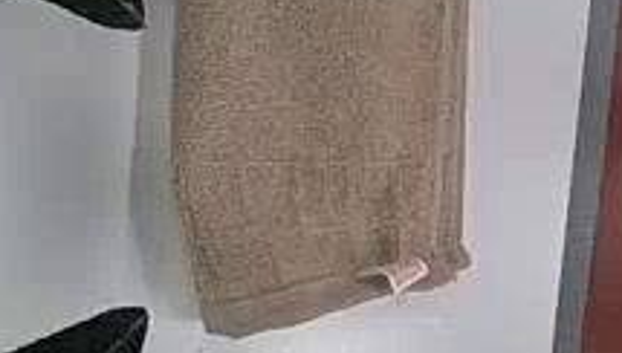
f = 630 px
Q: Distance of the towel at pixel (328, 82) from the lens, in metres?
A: 0.292 metres
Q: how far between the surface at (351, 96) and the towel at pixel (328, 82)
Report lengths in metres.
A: 0.015 metres
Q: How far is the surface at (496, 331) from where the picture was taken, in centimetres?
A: 39.5 centimetres
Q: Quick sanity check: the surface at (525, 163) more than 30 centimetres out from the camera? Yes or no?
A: Yes
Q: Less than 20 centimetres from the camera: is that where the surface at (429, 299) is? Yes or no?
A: No
